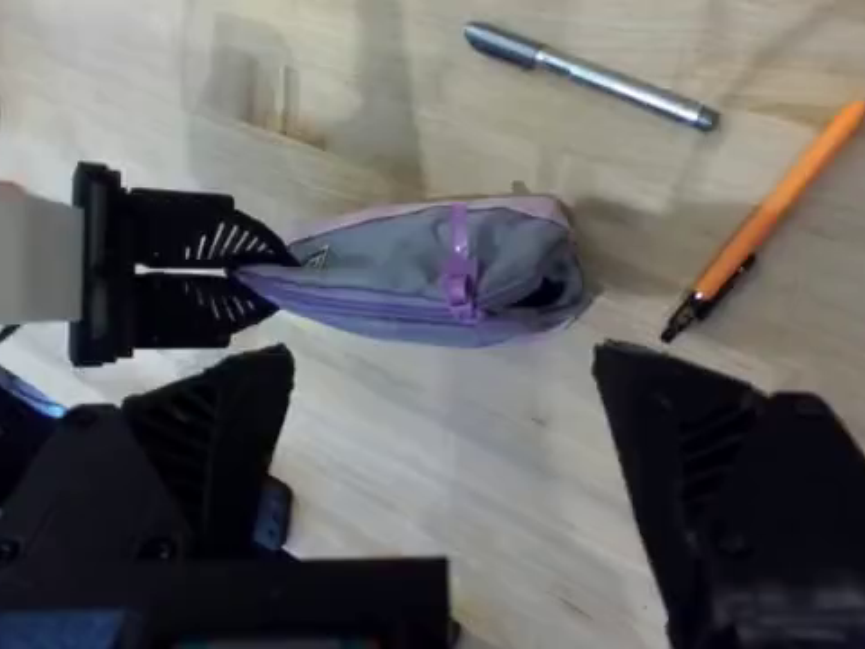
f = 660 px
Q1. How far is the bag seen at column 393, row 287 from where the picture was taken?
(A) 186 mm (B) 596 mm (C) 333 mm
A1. (C)

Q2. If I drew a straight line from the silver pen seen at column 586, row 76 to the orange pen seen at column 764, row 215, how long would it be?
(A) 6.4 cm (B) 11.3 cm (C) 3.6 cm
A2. (B)

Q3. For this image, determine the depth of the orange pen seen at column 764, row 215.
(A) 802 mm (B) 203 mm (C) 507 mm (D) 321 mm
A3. (D)

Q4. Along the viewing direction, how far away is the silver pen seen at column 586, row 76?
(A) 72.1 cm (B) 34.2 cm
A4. (B)

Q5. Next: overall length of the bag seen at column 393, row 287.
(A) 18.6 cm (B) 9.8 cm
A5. (A)

